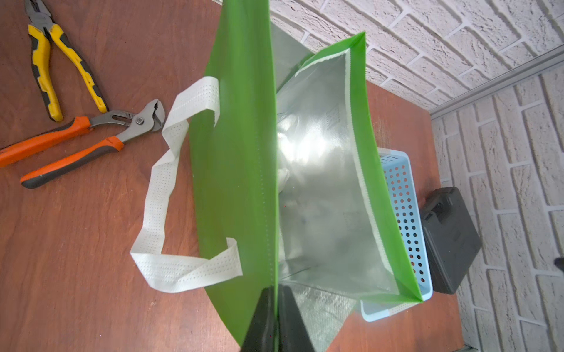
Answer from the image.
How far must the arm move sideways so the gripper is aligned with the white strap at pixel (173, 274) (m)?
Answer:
Roughly 0.076 metres left.
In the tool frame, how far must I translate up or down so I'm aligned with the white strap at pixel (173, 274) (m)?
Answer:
Shift 0.034 metres down.
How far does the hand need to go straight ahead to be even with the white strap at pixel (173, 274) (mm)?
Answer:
Roughly 38 millimetres.
